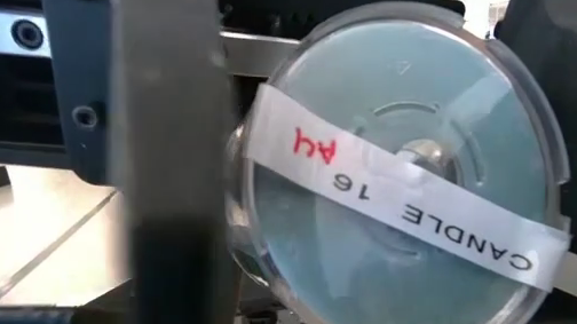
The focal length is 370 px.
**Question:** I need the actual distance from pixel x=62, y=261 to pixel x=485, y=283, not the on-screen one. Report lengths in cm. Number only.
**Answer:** 295.8

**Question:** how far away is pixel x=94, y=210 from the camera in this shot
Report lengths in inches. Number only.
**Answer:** 129.5

